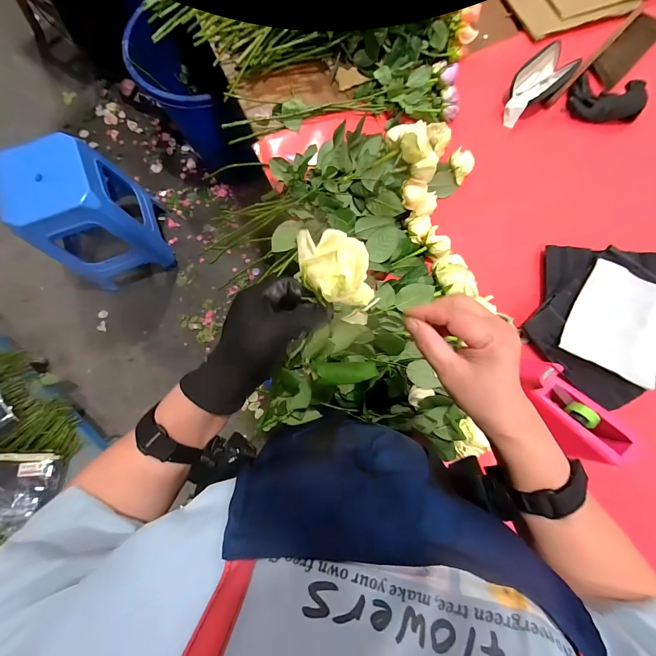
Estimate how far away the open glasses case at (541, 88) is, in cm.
67.1
